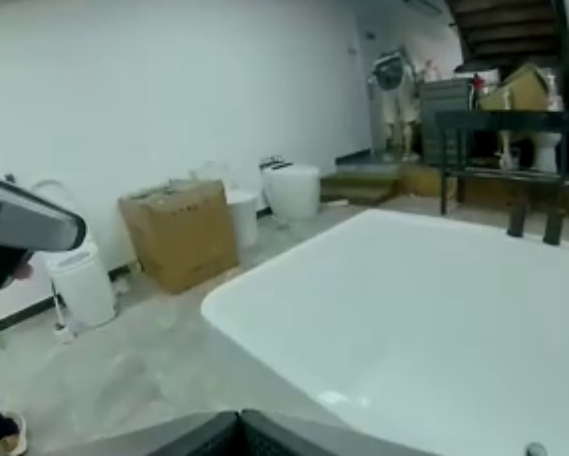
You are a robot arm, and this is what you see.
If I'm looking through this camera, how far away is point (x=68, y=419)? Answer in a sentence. Relative to the camera, point (x=68, y=419) sits at a depth of 0.92m.
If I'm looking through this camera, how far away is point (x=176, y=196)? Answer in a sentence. Relative to the camera, point (x=176, y=196) sits at a depth of 1.87m.
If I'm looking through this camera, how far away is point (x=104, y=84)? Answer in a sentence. Relative to the camera, point (x=104, y=84) sits at a depth of 2.10m.
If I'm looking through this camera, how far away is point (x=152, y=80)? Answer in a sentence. Relative to the camera, point (x=152, y=80) sits at a depth of 2.38m.
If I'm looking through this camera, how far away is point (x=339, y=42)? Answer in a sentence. Relative to the camera, point (x=339, y=42) sits at a depth of 3.98m.
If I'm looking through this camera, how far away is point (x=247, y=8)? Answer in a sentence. Relative to the camera, point (x=247, y=8) sits at a depth of 2.94m.
